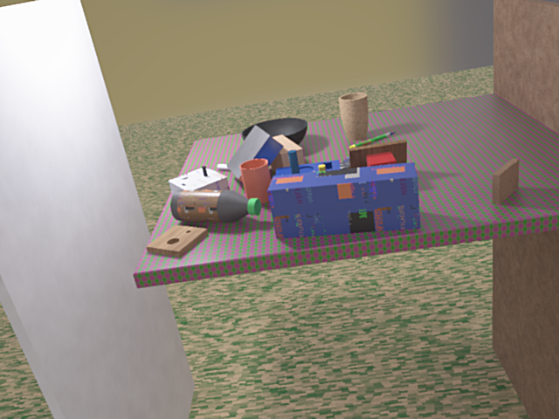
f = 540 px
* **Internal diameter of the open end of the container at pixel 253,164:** 5.2 centimeters
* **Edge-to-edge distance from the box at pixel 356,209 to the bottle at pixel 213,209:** 4.1 centimeters
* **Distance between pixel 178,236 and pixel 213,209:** 7.8 centimeters
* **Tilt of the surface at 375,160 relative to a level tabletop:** 2 degrees
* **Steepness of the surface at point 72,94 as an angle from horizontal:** 90 degrees
